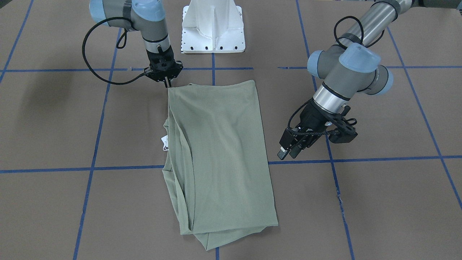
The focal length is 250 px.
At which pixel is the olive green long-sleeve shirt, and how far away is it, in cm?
(216, 168), 81.8 cm
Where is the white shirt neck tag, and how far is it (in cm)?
(165, 139), 85.8 cm
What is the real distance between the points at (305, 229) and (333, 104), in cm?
40.5
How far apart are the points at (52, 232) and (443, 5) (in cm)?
129.7
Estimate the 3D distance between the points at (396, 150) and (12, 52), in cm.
149.9
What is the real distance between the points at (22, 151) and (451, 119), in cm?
154.3
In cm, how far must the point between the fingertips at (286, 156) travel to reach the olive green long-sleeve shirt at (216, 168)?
23.6
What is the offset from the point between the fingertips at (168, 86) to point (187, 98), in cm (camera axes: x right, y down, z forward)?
7.0, 4.6, -0.4
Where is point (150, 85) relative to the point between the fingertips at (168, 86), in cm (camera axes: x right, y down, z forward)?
-7.9, -0.9, 3.9
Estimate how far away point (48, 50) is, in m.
1.004
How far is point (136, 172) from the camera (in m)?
0.809
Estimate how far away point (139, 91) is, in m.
0.932
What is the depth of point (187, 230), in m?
0.719
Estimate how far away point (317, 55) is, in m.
0.711
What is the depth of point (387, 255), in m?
0.739
